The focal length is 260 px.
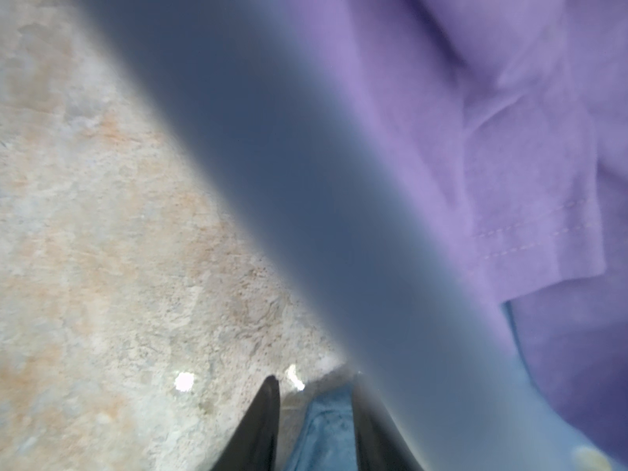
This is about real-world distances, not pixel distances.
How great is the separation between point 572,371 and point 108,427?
18.0 centimetres

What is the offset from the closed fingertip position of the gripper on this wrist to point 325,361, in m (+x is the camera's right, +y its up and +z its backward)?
(0.002, 0.004, -0.009)

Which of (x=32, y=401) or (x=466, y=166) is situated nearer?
(x=466, y=166)

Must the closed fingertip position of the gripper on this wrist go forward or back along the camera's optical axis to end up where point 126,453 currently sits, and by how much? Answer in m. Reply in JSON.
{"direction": "forward", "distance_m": 0.020}

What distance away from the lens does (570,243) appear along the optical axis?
0.07 meters

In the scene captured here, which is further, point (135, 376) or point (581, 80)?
point (135, 376)

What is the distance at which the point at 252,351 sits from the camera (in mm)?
104

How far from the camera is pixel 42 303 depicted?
10.4 centimetres

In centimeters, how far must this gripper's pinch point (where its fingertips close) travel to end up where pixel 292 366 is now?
1.5

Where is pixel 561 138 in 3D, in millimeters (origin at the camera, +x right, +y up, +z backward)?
(67, 25, -70)

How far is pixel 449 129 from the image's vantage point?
0.240 feet

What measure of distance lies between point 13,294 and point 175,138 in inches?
3.40

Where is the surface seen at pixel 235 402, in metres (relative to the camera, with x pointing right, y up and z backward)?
(-0.032, -0.063, -0.108)

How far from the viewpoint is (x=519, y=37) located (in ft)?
0.20

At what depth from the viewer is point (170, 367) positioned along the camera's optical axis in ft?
0.35

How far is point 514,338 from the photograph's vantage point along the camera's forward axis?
3.58 inches

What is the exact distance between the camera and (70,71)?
8.8cm

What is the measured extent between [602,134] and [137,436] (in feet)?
0.63

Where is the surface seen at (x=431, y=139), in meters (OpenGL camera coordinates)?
(0.034, 0.026, -0.075)

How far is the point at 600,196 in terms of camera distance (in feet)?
0.25

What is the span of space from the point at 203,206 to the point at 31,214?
6.2 cm

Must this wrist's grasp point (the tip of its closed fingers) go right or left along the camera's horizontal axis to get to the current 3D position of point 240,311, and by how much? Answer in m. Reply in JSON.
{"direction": "left", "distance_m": 0.031}

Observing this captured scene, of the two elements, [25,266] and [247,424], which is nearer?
[247,424]

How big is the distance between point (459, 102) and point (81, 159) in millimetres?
122

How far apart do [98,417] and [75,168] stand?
9.5cm
